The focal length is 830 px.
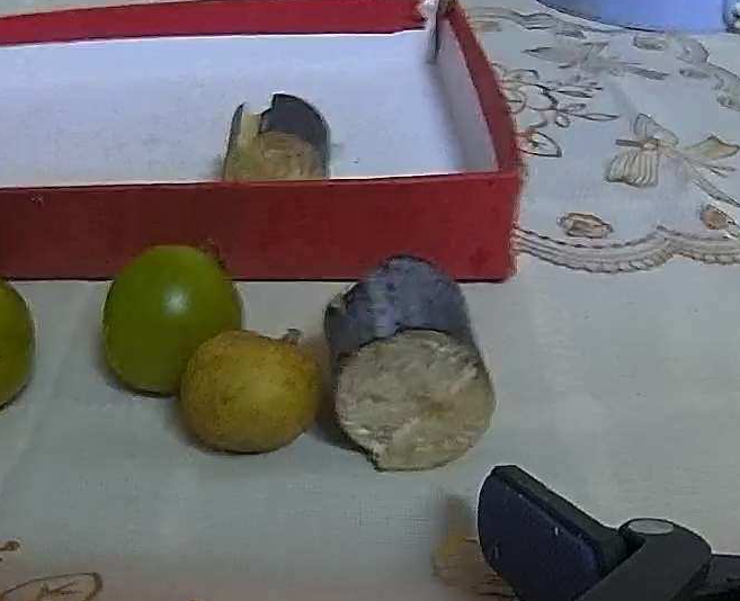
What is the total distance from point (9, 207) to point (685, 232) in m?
0.219

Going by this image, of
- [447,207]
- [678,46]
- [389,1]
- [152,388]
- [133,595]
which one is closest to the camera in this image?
[133,595]

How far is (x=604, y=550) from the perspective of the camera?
0.099 metres

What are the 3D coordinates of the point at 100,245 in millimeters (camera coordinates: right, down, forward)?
(-77, -16, 233)

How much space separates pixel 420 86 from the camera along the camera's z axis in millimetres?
373

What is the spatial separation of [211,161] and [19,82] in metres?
0.141

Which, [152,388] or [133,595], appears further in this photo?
[152,388]

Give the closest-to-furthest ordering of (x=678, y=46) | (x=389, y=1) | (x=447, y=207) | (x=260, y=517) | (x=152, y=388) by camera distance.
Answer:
1. (x=260, y=517)
2. (x=152, y=388)
3. (x=447, y=207)
4. (x=389, y=1)
5. (x=678, y=46)

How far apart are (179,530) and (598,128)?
0.256 m

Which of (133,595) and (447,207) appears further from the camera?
(447,207)

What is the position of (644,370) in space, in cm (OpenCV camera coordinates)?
(7.4, 1.9, 21.8)

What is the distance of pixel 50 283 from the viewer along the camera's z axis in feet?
0.797

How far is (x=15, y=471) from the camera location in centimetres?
17.7

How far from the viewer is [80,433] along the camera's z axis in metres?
0.190

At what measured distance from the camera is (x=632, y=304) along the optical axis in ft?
0.796

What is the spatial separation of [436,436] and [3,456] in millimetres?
99

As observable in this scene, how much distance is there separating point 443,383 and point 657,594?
0.101 m

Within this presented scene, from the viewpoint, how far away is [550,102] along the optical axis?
36.8cm

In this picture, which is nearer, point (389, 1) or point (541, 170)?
point (541, 170)

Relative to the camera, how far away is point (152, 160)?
1.023ft

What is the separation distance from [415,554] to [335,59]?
11.01 inches

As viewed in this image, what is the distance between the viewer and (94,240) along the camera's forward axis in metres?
0.232

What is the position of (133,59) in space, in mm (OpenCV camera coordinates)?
(-112, -117, 384)
